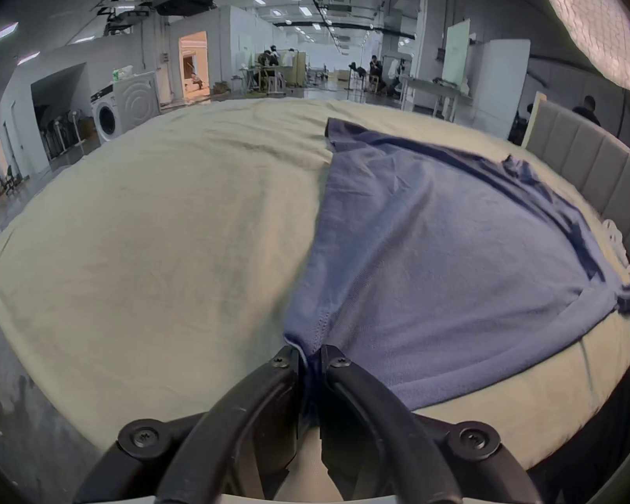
Input: Figure out whether the spot at x=356, y=249 or the spot at x=249, y=208 is nearer the camera.
Output: The spot at x=356, y=249.
Input: Are the camera and the spot at x=250, y=144 separated by more than 47 cm? Answer yes or no.
Output: No.
Input: Is the spot at x=465, y=188 or the spot at x=476, y=338 the nearer one?
Output: The spot at x=476, y=338.
Input: whats closer to the camera the spot at x=490, y=156 or the spot at x=323, y=272
Output: The spot at x=323, y=272.
Input: The spot at x=356, y=249 is how far from the spot at x=476, y=338?
Output: 10.6 cm.
